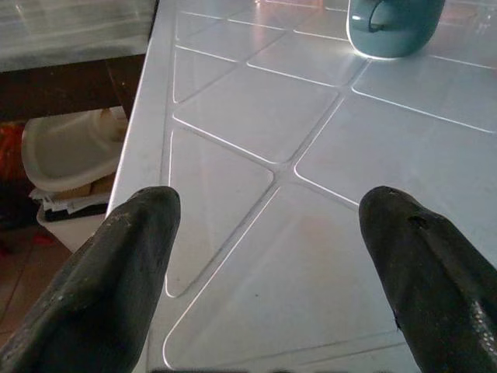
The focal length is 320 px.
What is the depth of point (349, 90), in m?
0.231
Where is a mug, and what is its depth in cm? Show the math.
Location: (394, 23)
Opposite edges: (347, 29), (435, 29)
Apparent span = 435 - 347 = 88 px
Real span ≈ 7.2 cm
Depth = focal length * real span / apparent span = 320 * 7.2 / 88 = 26.2 cm
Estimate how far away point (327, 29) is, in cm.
34.2
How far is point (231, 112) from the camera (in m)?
0.219
